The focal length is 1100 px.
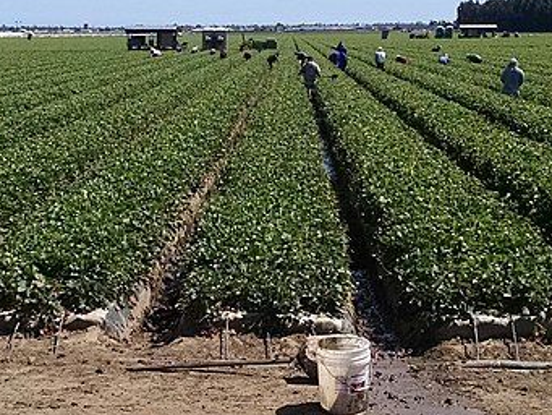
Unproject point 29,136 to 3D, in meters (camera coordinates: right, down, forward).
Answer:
(-5.60, -1.60, 24.90)

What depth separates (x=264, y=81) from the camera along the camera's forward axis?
1934 inches

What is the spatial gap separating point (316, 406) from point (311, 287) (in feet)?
7.67

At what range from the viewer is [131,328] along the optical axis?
10722 mm

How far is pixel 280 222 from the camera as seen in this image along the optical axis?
43.1 feet

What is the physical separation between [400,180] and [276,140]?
7.15 metres

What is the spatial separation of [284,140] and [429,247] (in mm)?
11559

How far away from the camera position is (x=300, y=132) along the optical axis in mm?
24969

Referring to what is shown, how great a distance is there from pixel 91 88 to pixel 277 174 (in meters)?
25.9

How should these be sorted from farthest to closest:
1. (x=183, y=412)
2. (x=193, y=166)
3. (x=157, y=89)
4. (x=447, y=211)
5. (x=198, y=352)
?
(x=157, y=89) > (x=193, y=166) > (x=447, y=211) > (x=198, y=352) > (x=183, y=412)

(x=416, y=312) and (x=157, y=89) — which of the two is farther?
(x=157, y=89)

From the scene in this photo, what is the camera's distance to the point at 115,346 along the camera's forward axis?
392 inches

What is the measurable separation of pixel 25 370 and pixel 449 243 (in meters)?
4.91

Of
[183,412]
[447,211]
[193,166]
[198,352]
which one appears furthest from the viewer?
[193,166]

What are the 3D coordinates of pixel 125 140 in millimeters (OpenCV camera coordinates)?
(-3422, -1526, 24935)

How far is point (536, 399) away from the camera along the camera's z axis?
868cm

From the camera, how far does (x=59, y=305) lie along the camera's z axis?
10.4m

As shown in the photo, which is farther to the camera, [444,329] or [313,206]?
[313,206]

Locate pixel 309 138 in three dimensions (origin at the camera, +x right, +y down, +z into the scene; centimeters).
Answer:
(72, -148, 2381)

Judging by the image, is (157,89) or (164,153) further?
(157,89)

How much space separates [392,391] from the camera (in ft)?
29.4

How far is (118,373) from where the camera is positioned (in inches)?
360

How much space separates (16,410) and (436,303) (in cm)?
411
